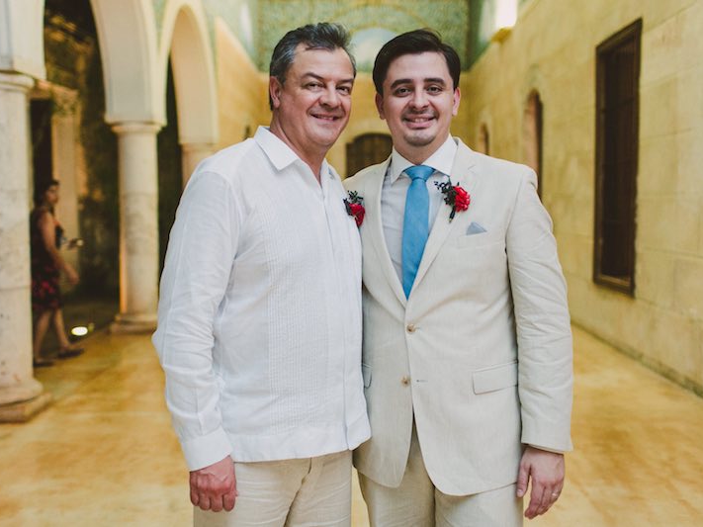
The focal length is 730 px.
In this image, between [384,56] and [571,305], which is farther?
[571,305]

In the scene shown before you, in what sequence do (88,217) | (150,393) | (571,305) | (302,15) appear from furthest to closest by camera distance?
(302,15), (88,217), (571,305), (150,393)

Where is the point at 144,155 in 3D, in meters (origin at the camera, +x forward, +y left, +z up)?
(7.76, 2.19, 1.14)

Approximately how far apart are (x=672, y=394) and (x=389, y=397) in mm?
3955

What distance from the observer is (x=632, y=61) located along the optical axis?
7.14m

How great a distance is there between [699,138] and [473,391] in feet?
13.3

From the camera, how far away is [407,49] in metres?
1.85

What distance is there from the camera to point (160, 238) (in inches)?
511

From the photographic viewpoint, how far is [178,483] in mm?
3604

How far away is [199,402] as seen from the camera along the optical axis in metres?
1.65

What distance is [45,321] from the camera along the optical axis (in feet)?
21.6

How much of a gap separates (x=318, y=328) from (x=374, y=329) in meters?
0.20

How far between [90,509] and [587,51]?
21.3 feet

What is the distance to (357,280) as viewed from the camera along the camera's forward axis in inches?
74.1

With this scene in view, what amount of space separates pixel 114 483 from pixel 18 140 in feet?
7.79

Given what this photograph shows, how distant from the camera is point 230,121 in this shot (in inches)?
504

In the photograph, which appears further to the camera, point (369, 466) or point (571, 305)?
point (571, 305)

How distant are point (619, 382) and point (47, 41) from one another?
867cm

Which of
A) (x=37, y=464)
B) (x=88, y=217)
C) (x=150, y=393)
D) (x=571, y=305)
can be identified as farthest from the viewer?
(x=88, y=217)

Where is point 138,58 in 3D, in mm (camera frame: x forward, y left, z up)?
(7329, 2128, 2050)

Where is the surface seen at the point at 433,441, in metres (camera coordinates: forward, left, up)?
(1.81, -0.20, -0.44)

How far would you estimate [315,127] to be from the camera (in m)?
1.81

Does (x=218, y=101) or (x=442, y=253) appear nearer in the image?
(x=442, y=253)
